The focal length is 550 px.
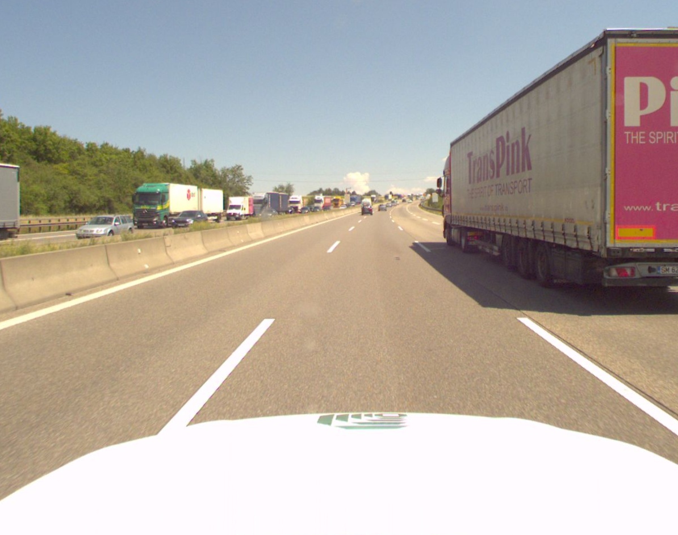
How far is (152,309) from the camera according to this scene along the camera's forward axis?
8701 mm

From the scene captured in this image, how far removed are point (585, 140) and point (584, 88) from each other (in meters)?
0.82

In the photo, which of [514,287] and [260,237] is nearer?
[514,287]

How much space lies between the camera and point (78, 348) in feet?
20.8

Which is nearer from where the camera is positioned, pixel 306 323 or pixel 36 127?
pixel 306 323

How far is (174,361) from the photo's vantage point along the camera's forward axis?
19.0 feet

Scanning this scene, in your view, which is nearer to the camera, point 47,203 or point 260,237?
point 260,237

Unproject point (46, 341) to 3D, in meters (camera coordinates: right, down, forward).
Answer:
(-3.44, 0.83, 6.77)

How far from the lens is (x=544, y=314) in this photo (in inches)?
308

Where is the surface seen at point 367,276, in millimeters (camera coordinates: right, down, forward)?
(689, 152, 12633)

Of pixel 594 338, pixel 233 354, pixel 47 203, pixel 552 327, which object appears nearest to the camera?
pixel 233 354

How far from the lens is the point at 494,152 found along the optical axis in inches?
548

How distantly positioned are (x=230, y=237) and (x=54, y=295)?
1329cm

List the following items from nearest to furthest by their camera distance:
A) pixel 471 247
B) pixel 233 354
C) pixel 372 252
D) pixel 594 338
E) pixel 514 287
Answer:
pixel 233 354 → pixel 594 338 → pixel 514 287 → pixel 471 247 → pixel 372 252

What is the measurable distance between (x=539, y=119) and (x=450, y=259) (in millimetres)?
6439

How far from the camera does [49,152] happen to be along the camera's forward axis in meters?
71.9

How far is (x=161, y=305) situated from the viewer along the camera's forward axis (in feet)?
29.7

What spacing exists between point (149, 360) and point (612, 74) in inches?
268

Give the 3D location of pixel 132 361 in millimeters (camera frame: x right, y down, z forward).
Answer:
(-2074, 915, 5783)

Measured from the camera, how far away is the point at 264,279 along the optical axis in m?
12.2

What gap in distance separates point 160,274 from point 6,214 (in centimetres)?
1855

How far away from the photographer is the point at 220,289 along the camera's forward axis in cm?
1087

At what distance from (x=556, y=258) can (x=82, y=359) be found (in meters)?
7.73
